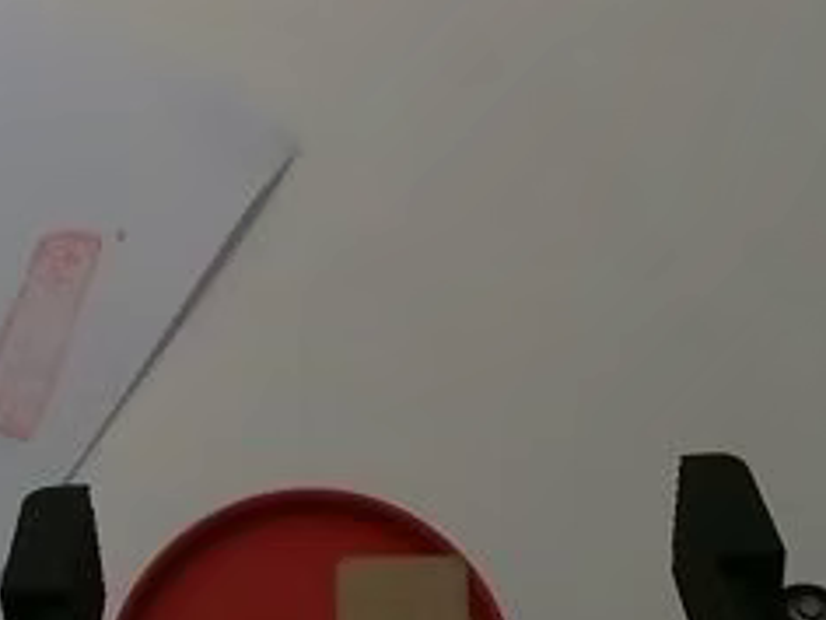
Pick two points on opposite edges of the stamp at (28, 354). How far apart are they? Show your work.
True size ≈ 4.2 cm
Endpoints: (0, 434), (73, 233)
Size in pixels = √((73 - 0)² + (434 - 233)²) = 214 px
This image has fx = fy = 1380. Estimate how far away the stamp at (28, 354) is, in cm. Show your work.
Distance = focal length · true size / size in pixels = 1380 · 4.2 / 214 = 27.1 cm
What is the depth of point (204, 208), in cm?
27.7
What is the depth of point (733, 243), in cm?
27.8
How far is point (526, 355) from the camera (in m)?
0.261
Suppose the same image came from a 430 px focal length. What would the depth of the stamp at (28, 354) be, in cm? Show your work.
Distance = focal length · true size / size in pixels = 430 · 4.2 / 214 = 8.4 cm
